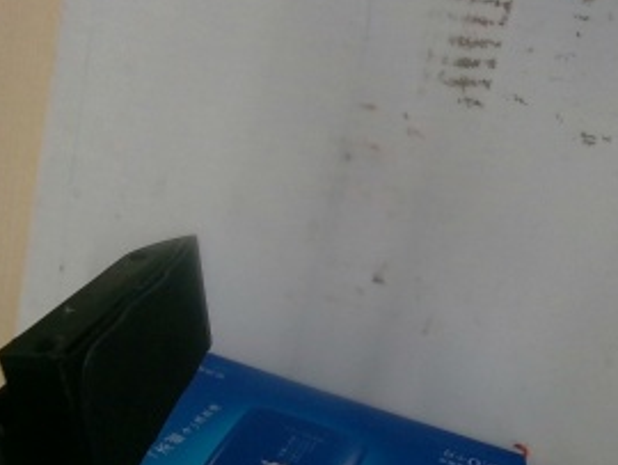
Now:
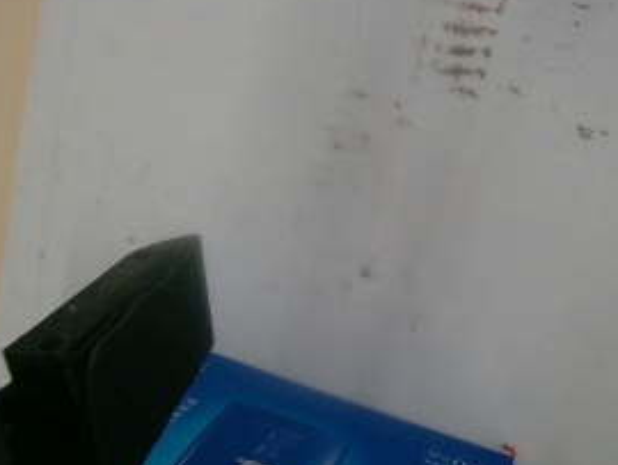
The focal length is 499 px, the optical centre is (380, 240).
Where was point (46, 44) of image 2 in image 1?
[64, 64]
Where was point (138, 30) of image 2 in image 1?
[153, 49]
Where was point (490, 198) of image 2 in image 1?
[498, 204]
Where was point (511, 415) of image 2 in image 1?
[523, 415]
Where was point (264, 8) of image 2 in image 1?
[274, 25]
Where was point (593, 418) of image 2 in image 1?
[603, 415]
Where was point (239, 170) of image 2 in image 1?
[253, 182]
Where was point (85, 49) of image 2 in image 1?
[102, 68]
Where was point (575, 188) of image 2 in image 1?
[580, 193]
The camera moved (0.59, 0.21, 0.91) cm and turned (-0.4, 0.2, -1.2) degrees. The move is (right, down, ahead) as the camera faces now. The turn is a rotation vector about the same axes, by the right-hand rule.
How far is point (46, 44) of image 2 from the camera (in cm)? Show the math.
Match in image 1: (64, 64)
Lens distortion: small
With the camera's turn undone = (64, 64) rotated by (0.4, -0.2, 1.2) degrees = (65, 53)
Disparity in x = 65 - 46 = 19 px
Pixels from centre = 65 - 380 = -315 px
Depth = (focal length * move right - pixels from centre * move ahead) / disparity = (499 * 0.59 - (-315) * 0.91) / 19 = (294.41 - (-286.65)) / 19 = 581.06 / 19 = 30.6 cm
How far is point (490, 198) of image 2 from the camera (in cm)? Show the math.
Match in image 1: (498, 204)
Lens distortion: small
With the camera's turn undone = (498, 204) rotated by (0.4, -0.2, 1.2) degrees = (497, 203)
Disparity in x = 497 - 490 = 7 px, too small to triangulate
Depth by eye: about 27.7 cm
